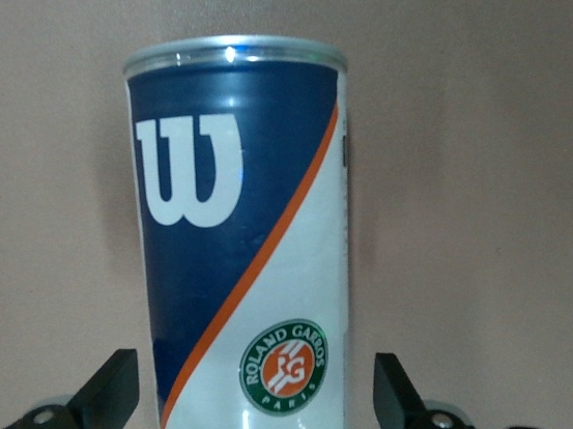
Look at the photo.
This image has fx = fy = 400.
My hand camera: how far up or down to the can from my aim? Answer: Up by 2.6 inches
